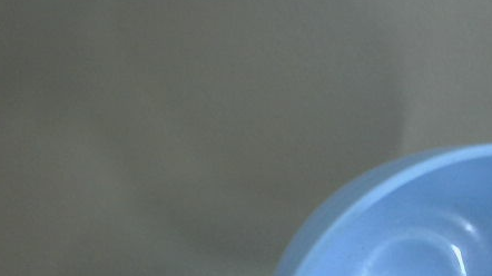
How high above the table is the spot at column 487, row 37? ~0.0 centimeters.
